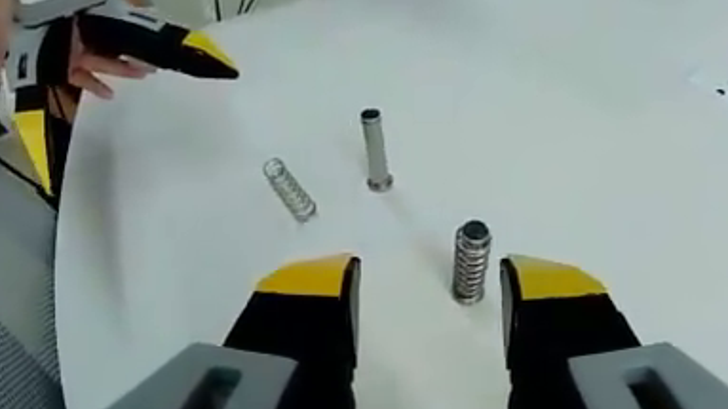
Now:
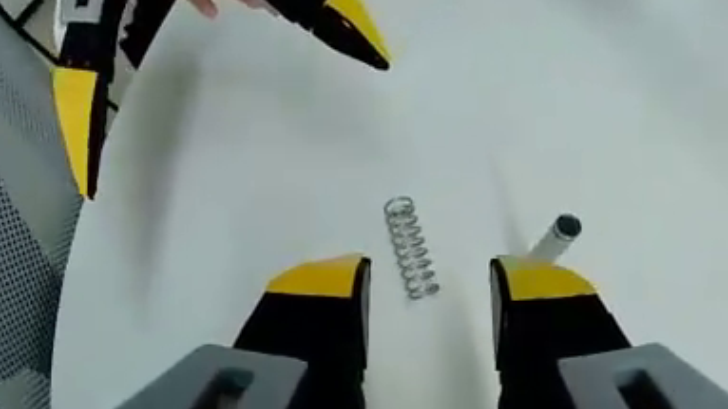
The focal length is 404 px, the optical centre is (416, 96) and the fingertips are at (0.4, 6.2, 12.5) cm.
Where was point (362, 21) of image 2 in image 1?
[211, 48]
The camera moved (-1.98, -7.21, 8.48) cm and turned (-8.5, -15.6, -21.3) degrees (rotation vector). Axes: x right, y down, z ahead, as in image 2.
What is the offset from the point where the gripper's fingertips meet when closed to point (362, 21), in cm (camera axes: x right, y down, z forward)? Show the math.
Same point in image 1: (211, 48)
Lens distortion: too large to triangulate
Depth ≈ 20.2 cm
Right of the camera = (x − centre x) × depth / focal length = (362 − 416) × 20.2 / 404 = -2.7 cm
Down from the camera = (y − centre y) × depth / focal length = (21 − 96) × 20.2 / 404 = -3.8 cm
From the fingertips = (right, down, depth) − fingertips = (-2.7, -3.8, 20.2) − (0.4, 6.2, 12.5) = (-3.1, -10.0, 7.7) cm
Between the fingers? no
